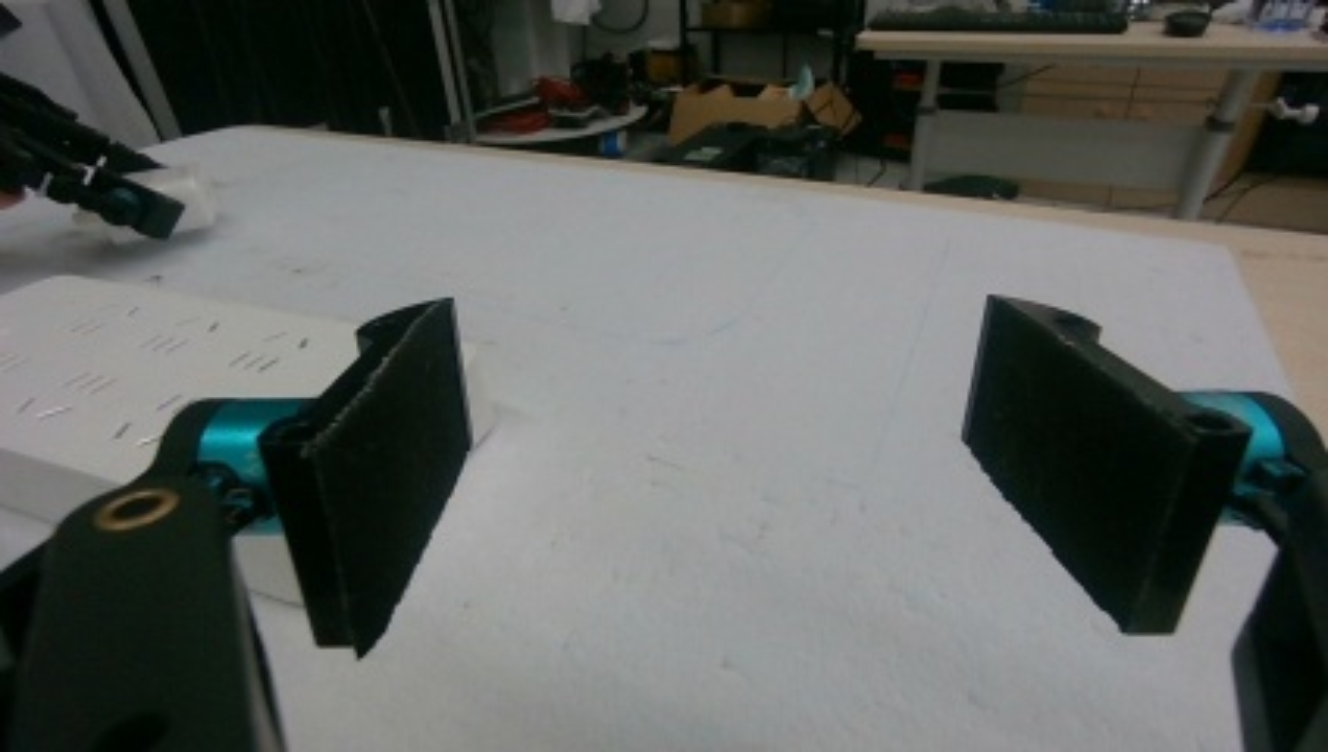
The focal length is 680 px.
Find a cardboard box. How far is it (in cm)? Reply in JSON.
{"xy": [712, 101], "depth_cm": 257.8}
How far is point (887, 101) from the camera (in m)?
2.717
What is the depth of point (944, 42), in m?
1.241
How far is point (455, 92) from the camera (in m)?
2.661
